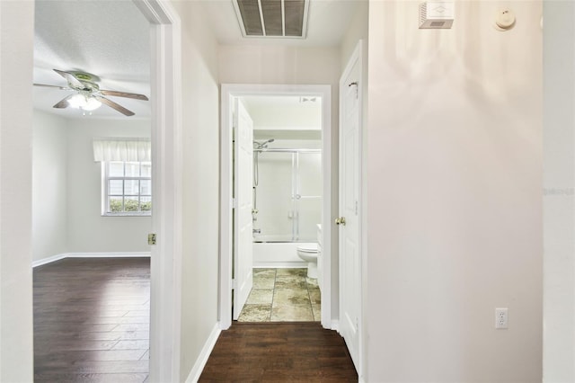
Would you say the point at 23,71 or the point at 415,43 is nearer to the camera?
the point at 23,71

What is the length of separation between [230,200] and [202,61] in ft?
3.64

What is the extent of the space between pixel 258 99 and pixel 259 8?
2098 millimetres

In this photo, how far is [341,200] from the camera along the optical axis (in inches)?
87.3

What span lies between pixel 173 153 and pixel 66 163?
4678mm

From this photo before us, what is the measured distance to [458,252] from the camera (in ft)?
4.83

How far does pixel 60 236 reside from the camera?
4637 mm

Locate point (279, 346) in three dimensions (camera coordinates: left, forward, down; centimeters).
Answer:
(6, 203, 119)

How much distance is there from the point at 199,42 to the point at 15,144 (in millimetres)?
1552

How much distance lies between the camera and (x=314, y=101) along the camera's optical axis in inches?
151

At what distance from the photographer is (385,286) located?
1.47m

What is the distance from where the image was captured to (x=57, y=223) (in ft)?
15.0

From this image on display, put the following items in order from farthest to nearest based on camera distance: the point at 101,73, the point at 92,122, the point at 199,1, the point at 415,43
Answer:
1. the point at 92,122
2. the point at 101,73
3. the point at 199,1
4. the point at 415,43

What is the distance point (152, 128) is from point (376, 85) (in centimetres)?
122

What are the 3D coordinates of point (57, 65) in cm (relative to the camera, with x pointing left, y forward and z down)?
(237, 273, -130)

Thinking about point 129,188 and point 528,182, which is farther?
point 129,188

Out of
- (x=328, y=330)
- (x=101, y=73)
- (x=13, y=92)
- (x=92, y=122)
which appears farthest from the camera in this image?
(x=92, y=122)

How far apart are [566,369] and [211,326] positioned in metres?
2.07

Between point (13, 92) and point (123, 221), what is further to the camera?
point (123, 221)

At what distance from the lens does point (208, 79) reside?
2023 millimetres

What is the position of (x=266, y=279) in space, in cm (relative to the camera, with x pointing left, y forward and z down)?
(29, 361, 120)

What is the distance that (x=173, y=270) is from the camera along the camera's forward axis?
4.53 ft

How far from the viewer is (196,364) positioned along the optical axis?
1.70 meters
